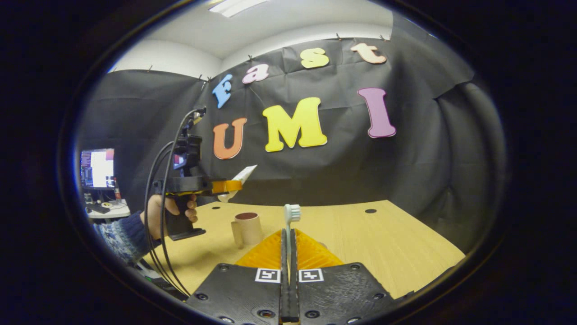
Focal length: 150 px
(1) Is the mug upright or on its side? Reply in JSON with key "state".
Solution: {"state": "upright"}
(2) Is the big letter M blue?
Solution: No, the big letter M is yellow.
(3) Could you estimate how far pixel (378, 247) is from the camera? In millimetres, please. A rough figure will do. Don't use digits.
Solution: two hundred fifty-four millimetres
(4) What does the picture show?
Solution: A fisheye view shows a gripper holding a toothbrush at a wooden table with a mug, while a person's hand holds another gripper device in front of a black backdrop with colourful letters.
